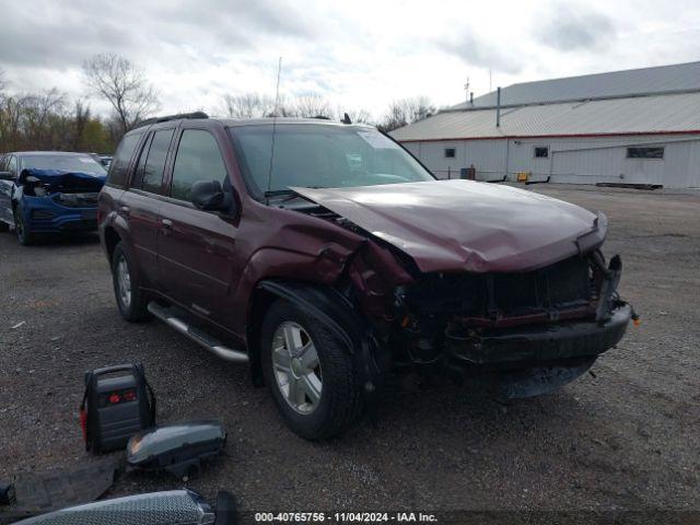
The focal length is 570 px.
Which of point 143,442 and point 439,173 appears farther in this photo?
point 439,173

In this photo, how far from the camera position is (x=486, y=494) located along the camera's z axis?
2.77m

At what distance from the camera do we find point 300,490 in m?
2.81

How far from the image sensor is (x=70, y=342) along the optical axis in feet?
16.6

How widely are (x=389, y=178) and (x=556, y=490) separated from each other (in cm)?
245

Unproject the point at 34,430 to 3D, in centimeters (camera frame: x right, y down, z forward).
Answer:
(-192, 102, 343)

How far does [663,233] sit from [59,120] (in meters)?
58.1

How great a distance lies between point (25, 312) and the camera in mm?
6090

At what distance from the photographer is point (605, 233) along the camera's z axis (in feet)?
11.1

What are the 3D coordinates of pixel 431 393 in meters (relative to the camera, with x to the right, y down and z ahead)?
(0.56, 0.90, 3.91)

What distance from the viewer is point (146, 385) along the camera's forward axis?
332 cm

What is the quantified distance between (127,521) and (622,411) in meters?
2.94

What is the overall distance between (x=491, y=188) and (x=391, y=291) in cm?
161

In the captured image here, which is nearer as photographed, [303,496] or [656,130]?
[303,496]

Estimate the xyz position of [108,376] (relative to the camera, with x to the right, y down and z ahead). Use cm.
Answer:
(-145, 69, 341)

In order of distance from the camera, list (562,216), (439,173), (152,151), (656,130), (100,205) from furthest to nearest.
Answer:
1. (439,173)
2. (656,130)
3. (100,205)
4. (152,151)
5. (562,216)

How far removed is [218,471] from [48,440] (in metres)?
1.13

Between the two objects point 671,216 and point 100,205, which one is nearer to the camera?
point 100,205

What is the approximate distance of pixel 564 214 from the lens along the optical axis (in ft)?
11.1

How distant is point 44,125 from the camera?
5450 centimetres

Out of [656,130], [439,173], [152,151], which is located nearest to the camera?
[152,151]

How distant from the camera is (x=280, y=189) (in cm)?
374

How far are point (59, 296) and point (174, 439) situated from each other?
4656 mm
